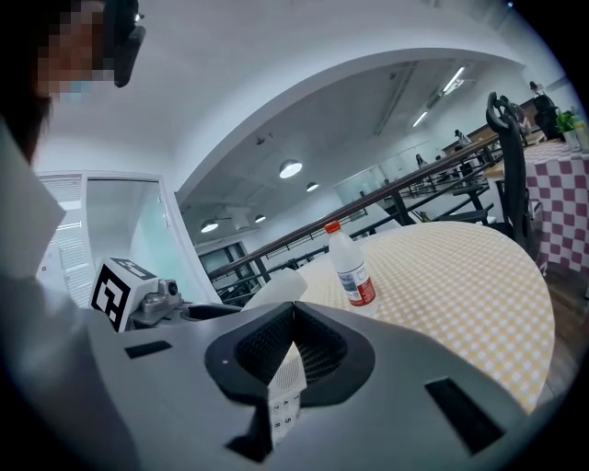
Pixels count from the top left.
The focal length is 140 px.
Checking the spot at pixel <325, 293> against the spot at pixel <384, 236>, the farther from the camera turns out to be the spot at pixel <384, 236>.
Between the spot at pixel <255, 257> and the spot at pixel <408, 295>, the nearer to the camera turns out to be the spot at pixel <408, 295>.
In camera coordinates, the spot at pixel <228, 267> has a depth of 4.8 feet.
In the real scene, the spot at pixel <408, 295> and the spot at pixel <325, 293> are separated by 0.9 feet, point to point.
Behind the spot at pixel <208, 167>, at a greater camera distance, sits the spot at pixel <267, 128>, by 3.8 feet.
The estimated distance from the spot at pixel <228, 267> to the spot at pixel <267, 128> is 9.7 feet.
